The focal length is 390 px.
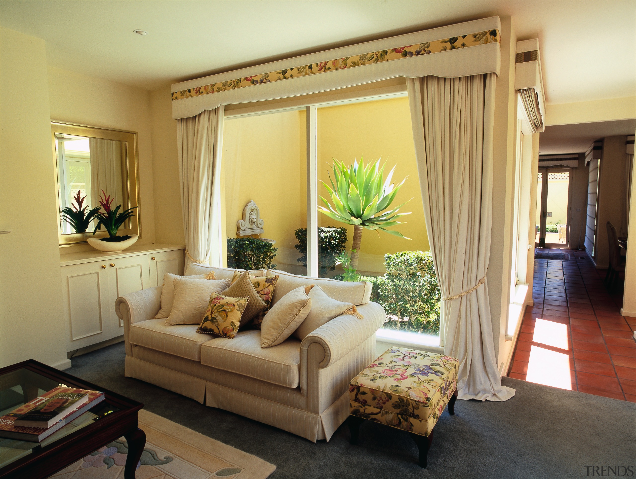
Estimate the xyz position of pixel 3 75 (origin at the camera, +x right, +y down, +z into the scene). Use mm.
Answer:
(-2325, -1212, 2900)

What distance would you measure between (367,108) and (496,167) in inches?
45.6

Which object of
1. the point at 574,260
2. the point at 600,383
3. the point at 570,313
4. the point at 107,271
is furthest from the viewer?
the point at 574,260

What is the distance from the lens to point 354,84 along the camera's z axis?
3.05 meters

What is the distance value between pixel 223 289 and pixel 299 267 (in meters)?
0.84

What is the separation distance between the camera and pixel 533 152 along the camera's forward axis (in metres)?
5.10

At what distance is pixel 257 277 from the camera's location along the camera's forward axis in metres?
3.13

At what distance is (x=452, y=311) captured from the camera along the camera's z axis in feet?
9.34

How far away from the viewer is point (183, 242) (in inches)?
173

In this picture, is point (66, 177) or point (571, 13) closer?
point (571, 13)

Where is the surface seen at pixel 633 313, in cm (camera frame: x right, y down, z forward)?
(382, 90, 476)

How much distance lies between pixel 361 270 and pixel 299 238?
2.22 ft

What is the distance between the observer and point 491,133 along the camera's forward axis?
2.65 metres

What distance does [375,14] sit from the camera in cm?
260

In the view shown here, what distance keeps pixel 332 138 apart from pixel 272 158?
0.67m

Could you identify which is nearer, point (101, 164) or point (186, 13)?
point (186, 13)

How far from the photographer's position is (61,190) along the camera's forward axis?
3.71 meters

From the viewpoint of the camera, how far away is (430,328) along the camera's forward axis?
3.18 m

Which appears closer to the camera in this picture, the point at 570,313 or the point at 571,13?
the point at 571,13

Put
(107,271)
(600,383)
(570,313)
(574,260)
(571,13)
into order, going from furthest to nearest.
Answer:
(574,260)
(570,313)
(107,271)
(600,383)
(571,13)

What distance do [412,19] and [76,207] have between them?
11.2 feet

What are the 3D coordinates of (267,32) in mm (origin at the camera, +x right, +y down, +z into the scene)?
(-375, -1535, 2914)

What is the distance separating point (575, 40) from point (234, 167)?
314 cm
